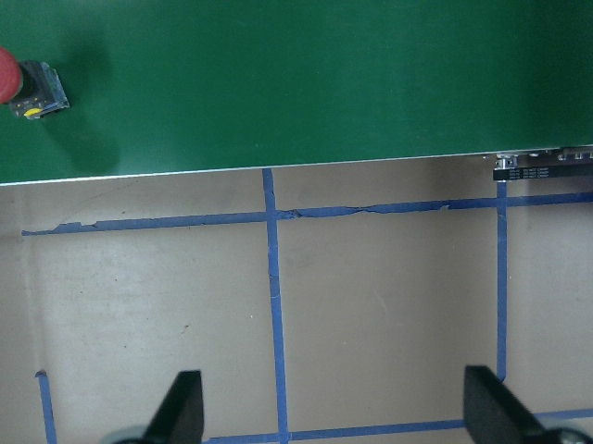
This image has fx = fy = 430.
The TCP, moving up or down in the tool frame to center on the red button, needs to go 141 mm up.
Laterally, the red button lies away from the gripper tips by 210 mm left.
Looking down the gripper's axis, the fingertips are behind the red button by 150 mm.
